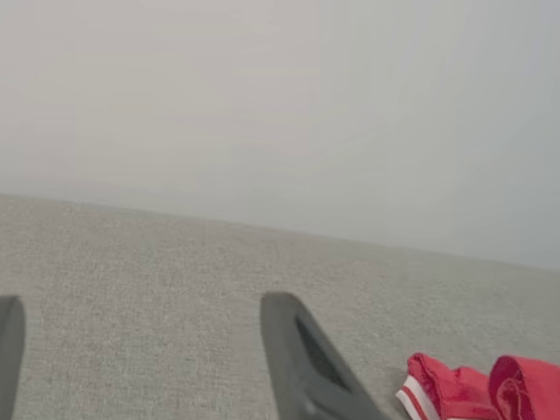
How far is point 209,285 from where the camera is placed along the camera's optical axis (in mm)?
392

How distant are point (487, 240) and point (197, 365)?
1.786 ft

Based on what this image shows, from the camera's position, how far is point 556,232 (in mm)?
790

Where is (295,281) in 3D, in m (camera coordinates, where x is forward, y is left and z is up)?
(0.422, -0.009, -0.049)

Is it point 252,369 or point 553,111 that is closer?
point 252,369

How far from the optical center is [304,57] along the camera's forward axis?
641 mm

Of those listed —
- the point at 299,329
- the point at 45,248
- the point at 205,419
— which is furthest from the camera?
the point at 45,248

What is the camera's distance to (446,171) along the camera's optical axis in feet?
2.39

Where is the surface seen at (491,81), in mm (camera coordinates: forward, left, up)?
(688, -216, 134)

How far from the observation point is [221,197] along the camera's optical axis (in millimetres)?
697

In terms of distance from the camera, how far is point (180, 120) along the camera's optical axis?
648mm

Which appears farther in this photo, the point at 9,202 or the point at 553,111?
the point at 553,111

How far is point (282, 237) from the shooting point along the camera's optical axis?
486mm

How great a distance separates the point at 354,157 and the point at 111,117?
27.3cm

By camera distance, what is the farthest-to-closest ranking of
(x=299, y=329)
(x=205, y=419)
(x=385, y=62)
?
1. (x=385, y=62)
2. (x=205, y=419)
3. (x=299, y=329)

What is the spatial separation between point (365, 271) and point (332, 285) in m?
0.04

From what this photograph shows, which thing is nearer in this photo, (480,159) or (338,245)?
(338,245)

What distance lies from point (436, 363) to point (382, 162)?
394 millimetres

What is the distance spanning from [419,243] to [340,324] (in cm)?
40.5

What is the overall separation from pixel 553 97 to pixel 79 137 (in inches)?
20.08

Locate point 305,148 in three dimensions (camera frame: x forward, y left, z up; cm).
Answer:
(68.7, -2.5, 6.7)

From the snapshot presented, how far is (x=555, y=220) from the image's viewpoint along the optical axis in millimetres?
782

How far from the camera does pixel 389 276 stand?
18.06 inches
